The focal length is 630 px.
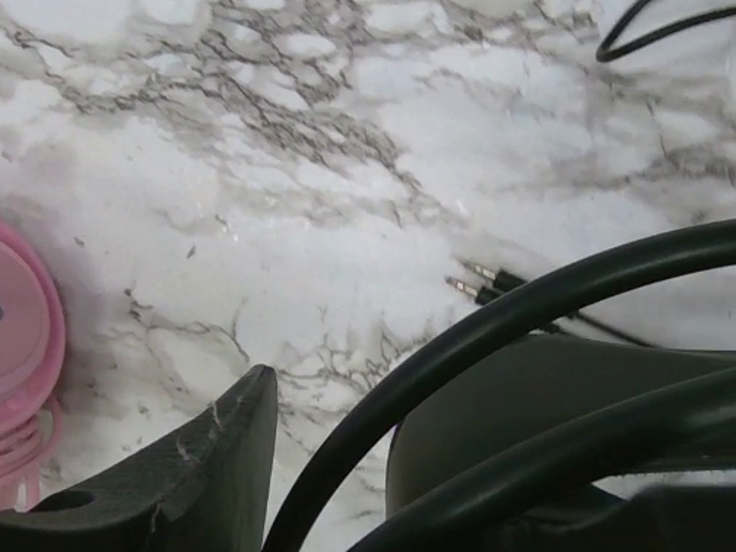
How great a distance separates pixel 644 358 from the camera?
9.6cm

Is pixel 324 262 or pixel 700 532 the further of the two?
pixel 324 262

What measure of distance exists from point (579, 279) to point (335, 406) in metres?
0.192

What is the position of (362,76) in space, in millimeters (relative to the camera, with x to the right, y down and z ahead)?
(-2, -82, 263)

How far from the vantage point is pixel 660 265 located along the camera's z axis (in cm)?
8.8

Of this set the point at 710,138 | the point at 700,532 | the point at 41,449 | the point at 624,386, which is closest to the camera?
the point at 700,532

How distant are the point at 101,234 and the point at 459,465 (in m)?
0.245

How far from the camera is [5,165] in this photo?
0.982 ft

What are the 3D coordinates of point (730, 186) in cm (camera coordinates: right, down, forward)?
(13.7, -3.4, 23.5)

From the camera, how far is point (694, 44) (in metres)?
0.237

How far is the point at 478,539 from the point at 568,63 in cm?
22.0

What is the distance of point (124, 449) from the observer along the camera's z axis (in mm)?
289

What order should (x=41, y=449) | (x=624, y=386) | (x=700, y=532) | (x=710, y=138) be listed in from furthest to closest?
(x=41, y=449), (x=710, y=138), (x=624, y=386), (x=700, y=532)

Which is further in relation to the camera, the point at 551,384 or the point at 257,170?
the point at 257,170

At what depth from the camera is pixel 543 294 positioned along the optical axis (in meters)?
0.091

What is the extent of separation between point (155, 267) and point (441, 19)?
0.530ft

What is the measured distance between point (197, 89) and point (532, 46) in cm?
14.2

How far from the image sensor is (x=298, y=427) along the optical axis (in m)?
0.272

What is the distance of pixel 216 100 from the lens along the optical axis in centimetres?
27.7

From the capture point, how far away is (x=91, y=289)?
291 mm

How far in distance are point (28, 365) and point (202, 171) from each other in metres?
0.106

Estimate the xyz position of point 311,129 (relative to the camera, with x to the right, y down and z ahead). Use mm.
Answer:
(-23, -61, 268)

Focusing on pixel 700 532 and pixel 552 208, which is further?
pixel 552 208
